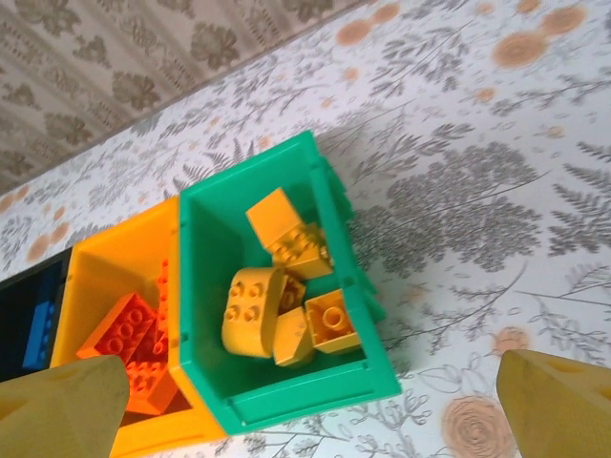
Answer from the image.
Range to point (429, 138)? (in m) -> Roughly 0.320 m.
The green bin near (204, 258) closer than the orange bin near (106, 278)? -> Yes.
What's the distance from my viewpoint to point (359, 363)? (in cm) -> Roughly 21.9 cm.
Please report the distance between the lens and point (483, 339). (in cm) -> Roughly 23.6 cm.
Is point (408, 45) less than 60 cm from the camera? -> Yes.
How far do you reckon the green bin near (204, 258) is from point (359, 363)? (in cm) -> Roughly 14.0 cm.
